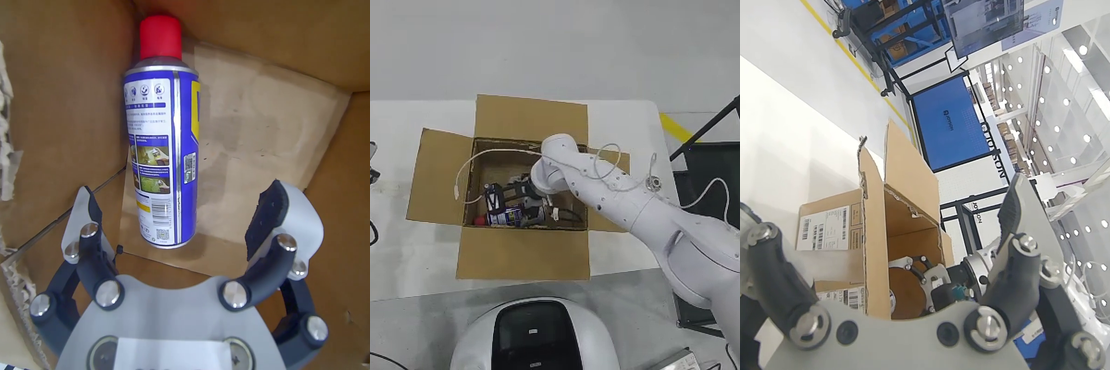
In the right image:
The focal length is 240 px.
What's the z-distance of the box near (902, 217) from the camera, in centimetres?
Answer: 48.9 centimetres
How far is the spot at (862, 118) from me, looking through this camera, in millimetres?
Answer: 2202 millimetres
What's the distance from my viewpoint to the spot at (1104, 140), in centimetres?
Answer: 511.0 centimetres
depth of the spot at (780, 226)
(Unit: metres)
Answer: 0.341 metres
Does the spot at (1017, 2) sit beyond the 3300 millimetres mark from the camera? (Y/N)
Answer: N
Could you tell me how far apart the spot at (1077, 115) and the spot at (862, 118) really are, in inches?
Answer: 205.4 inches
